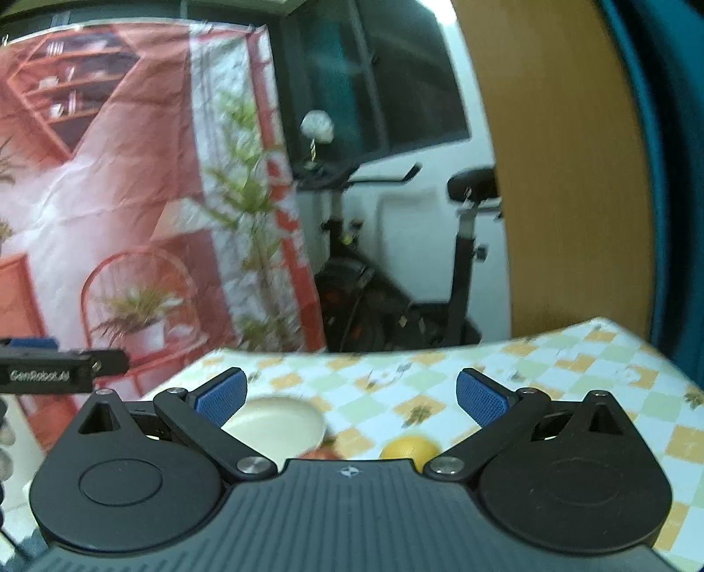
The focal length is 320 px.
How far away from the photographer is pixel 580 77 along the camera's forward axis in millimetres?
380

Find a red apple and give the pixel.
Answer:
[320, 453]

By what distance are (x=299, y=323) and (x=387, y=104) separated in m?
1.140

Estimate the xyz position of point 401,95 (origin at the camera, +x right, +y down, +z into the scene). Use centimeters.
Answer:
(25.7, -93.9, 137.8)

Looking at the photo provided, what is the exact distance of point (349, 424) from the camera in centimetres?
39.7

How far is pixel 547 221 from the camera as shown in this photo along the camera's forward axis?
52.3cm

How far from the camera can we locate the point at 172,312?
3.135ft

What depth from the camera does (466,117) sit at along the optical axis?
1.095 meters

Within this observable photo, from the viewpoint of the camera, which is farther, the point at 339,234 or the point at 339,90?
the point at 339,90

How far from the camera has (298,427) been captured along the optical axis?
1.281 feet

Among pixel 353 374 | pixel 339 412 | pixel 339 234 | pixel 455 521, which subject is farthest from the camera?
pixel 339 234

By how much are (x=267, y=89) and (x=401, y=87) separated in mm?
644

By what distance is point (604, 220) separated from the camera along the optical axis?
44.3 centimetres

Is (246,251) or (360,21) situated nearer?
(246,251)

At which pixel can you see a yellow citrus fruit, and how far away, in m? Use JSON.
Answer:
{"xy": [410, 448], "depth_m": 0.259}

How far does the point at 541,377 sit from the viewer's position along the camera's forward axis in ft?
1.274

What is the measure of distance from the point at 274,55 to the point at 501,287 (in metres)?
1.897

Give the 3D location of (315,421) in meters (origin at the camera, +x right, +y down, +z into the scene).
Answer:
(-0.041, 0.161, 0.382)

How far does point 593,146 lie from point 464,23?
1.188 ft
